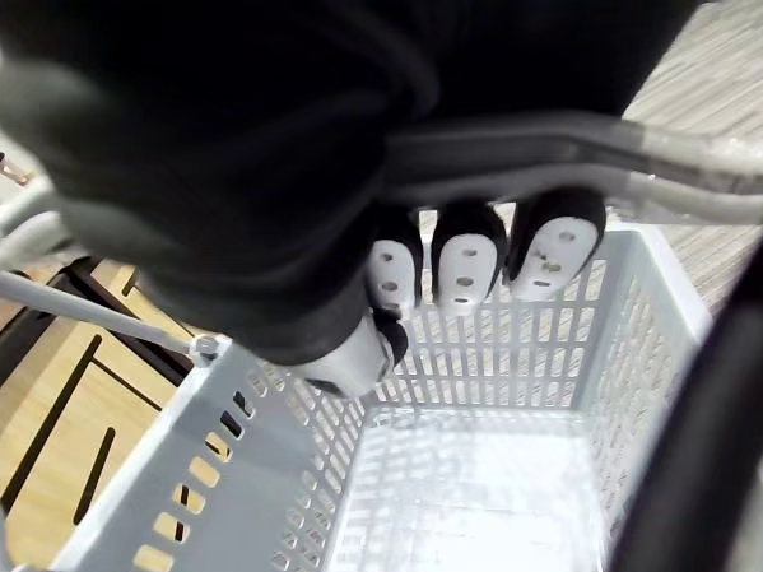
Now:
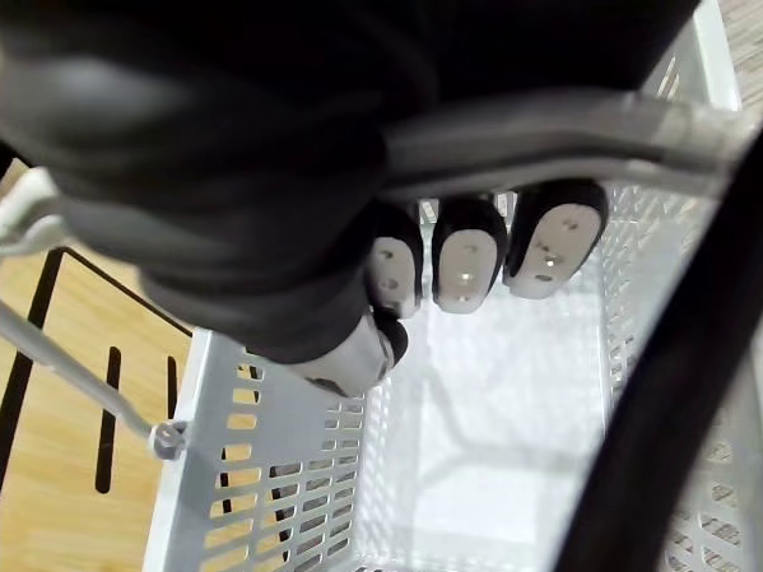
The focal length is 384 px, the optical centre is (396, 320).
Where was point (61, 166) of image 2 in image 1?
on the gripper
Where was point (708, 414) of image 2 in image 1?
on the gripper
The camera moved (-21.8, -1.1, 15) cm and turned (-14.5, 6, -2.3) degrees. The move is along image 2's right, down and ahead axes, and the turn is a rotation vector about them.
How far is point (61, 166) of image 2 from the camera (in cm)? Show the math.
Match in image 1: it moves with the camera, so can't triangulate
Estimated depth: about 4.8 cm
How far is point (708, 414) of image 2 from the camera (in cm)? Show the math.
Match in image 1: it moves with the camera, so can't triangulate
Estimated depth: about 6.8 cm
